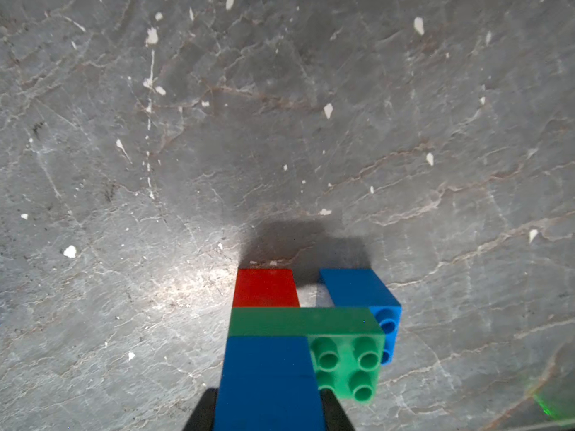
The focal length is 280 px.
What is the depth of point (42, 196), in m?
0.14
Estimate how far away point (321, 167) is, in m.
0.14
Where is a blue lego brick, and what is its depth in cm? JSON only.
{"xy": [267, 381], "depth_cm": 8.4}
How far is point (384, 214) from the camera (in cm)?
15.2
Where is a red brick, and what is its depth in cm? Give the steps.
Location: (264, 289)
Edge pixels: (234, 288), (295, 287)
Size in the image = √((295 − 234)² + (288 − 287)²) = 61 px
True size ≈ 3.0 cm
Distance from the camera = focal length × true size / size in the image = 280 × 3.0 / 61 = 13.8 cm
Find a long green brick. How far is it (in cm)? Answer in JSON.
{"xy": [300, 321], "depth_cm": 10.8}
